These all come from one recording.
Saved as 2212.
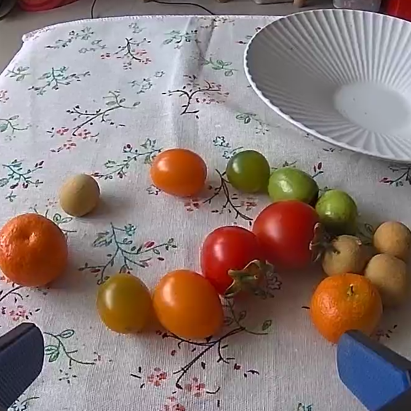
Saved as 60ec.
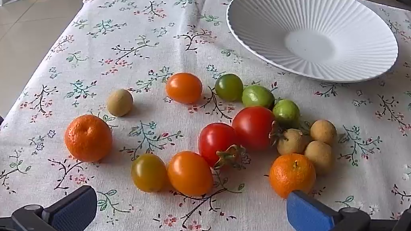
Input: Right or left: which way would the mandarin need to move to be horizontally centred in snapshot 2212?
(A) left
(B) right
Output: A
